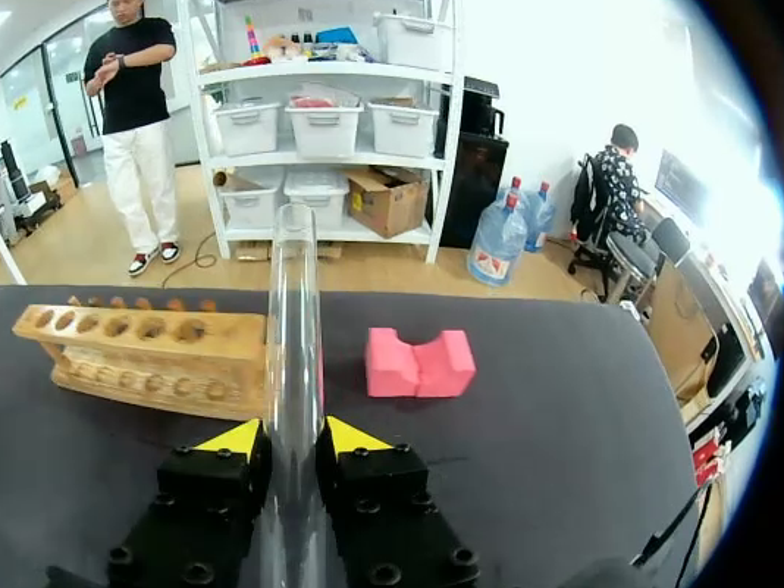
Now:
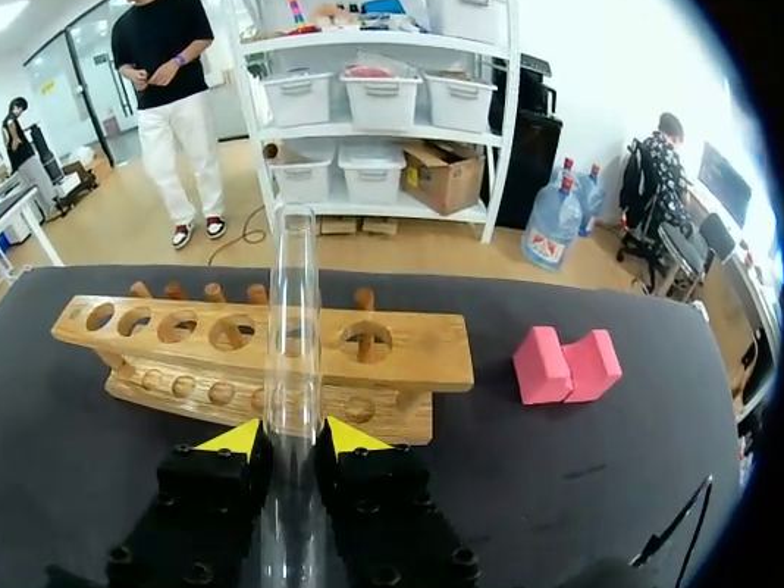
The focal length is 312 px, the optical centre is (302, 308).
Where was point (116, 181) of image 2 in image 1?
[80, 202]
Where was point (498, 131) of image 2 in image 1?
[440, 155]
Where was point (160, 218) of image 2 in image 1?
[121, 244]
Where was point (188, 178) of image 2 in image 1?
[147, 205]
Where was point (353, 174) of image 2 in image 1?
[298, 200]
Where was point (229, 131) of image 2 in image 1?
[185, 157]
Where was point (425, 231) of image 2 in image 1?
[369, 253]
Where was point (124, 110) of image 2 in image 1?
[91, 131]
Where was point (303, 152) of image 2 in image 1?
[253, 179]
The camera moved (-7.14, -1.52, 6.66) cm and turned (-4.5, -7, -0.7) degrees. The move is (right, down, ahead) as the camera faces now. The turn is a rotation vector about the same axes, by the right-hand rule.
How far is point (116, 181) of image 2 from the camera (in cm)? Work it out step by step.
Same point in image 1: (80, 202)
Lens distortion: too large to triangulate
Depth ≈ 285.9 cm
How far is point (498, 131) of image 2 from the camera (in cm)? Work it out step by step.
Same point in image 1: (440, 155)
Lens distortion: too large to triangulate
Depth ≈ 104.3 cm
